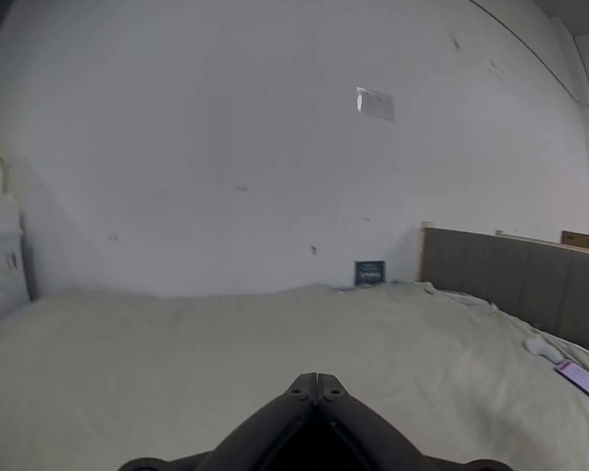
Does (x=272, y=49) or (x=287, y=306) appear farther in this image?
(x=272, y=49)

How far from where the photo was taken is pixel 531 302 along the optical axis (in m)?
0.549

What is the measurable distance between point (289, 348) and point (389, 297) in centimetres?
56.6

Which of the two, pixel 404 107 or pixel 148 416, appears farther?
pixel 404 107

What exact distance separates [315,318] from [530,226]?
224.3cm

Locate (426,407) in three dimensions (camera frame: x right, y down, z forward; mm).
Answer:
(244, 320, 346)

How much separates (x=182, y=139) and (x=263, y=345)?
967 millimetres

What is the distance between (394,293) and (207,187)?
0.970 metres

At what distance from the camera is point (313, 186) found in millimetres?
1182

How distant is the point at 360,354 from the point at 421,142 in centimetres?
125.7

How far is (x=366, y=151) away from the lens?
3.997 feet

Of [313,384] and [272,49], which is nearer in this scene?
[313,384]

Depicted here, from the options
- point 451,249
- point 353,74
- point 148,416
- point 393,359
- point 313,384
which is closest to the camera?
point 313,384

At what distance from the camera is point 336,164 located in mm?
1195

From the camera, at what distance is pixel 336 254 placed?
1.230 meters

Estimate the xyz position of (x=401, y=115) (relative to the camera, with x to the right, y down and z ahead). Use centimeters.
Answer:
(58.5, -70.5, 124.0)

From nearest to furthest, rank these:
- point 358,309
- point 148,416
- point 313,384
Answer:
point 313,384, point 148,416, point 358,309

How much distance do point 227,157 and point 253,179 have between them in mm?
160

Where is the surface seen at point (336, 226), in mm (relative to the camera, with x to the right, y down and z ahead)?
(207, -47, 1219)

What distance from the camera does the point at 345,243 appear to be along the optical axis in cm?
123.6

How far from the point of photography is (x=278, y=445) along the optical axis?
0.055 metres

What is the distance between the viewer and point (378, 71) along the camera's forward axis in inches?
46.89

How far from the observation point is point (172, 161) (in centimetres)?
105.0
